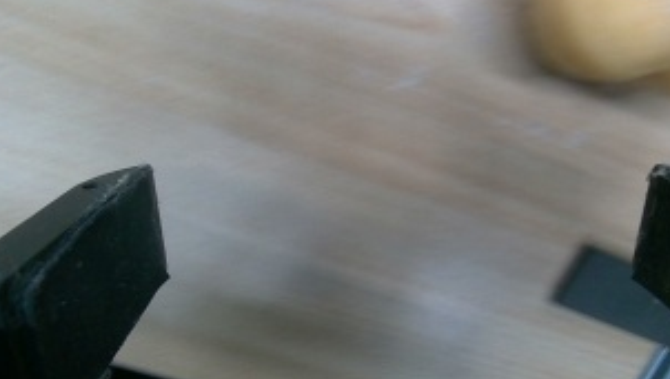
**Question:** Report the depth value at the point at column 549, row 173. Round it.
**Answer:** Around 12 cm.

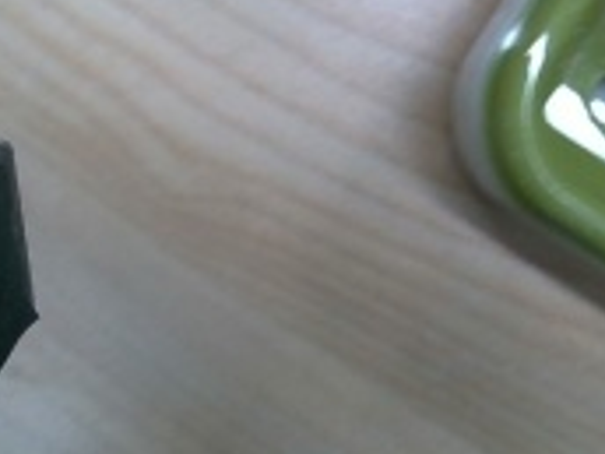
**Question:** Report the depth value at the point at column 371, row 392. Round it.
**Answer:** Around 17 cm.

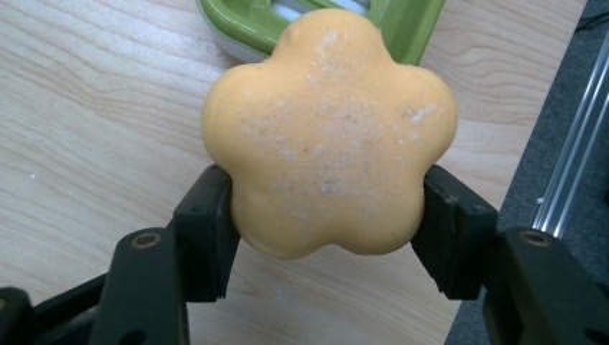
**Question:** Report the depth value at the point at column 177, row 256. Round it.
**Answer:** Around 6 cm.

